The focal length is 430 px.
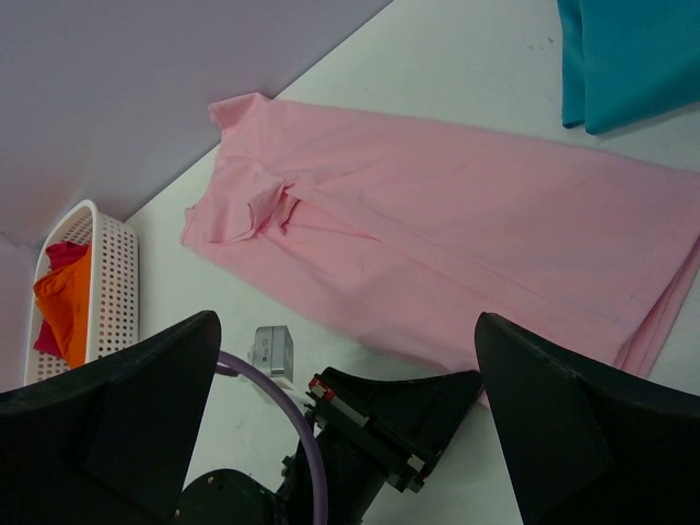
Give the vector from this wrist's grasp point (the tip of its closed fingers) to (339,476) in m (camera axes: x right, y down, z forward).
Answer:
(-0.002, 0.113, 0.114)

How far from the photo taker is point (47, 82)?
1.674 ft

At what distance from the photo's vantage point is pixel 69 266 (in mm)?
783

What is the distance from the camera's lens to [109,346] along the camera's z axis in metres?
0.622

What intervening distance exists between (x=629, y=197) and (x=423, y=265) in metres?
0.164

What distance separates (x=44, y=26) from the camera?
0.448m

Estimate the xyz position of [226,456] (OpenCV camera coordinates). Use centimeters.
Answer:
(-13.9, 22.6, 49.4)

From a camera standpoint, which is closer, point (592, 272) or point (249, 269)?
point (592, 272)

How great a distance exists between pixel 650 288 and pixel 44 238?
37.47 inches

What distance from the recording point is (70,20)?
447 millimetres

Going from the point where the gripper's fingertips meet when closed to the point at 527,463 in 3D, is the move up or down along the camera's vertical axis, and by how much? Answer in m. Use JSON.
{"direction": "down", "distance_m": 0.031}

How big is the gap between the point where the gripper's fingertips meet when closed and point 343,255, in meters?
0.301

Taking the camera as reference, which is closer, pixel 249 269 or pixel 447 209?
pixel 447 209

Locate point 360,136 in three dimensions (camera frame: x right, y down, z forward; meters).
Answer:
(0.014, -0.137, 0.472)

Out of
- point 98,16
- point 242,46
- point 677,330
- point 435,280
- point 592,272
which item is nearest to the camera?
point 677,330

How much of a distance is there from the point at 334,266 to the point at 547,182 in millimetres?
218

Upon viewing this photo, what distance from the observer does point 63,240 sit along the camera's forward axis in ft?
2.606

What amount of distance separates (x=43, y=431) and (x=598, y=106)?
13.83 inches

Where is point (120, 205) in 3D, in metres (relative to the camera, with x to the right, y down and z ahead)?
(-0.408, -0.101, 0.770)

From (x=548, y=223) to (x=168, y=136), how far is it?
541 mm

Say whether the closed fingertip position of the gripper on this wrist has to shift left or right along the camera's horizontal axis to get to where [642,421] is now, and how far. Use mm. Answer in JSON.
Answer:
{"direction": "right", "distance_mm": 46}

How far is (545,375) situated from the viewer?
0.307 feet

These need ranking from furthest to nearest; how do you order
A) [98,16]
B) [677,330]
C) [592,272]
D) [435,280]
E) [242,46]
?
[242,46] > [98,16] > [435,280] > [592,272] > [677,330]

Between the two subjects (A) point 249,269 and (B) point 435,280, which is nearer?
(B) point 435,280

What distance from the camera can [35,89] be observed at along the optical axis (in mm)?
517

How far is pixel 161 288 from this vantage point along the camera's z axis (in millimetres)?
668

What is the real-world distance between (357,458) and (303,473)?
34 mm
